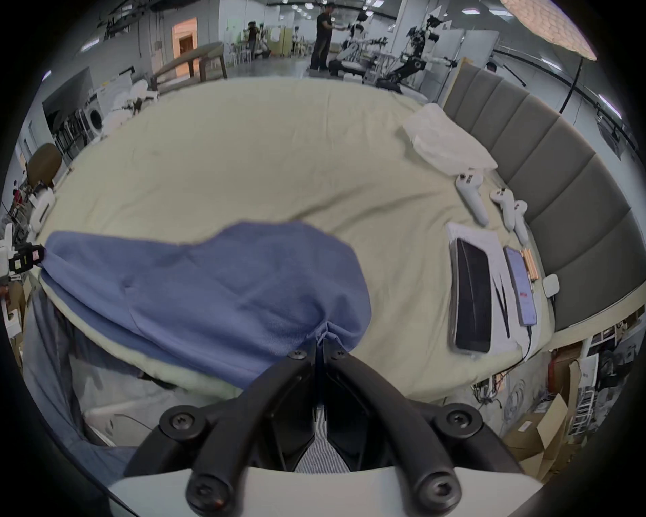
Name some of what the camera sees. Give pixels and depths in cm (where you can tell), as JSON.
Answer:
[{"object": "headboard", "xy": [560, 195]}, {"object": "shirt", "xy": [216, 279], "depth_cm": 17.6}]

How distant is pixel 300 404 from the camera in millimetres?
68

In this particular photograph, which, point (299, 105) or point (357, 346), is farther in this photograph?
point (299, 105)

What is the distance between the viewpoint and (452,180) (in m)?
0.345

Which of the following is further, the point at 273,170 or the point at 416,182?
the point at 416,182

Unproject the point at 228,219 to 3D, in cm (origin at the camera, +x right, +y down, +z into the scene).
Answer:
(-11.8, -4.9, 22.0)

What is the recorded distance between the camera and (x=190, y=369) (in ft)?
0.439

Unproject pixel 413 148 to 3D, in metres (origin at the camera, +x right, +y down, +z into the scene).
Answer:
(0.216, -0.263, 0.379)

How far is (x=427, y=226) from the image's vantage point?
10.22 inches

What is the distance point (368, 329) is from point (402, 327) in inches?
1.54

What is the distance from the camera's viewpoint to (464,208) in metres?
0.305

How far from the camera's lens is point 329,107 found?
1.439ft

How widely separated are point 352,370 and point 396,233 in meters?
0.207

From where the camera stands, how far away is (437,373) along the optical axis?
16.3cm

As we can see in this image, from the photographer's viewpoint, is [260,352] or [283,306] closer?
[260,352]

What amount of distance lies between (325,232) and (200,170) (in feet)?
0.788

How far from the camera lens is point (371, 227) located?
0.242m

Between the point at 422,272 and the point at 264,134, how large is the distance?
0.374 m
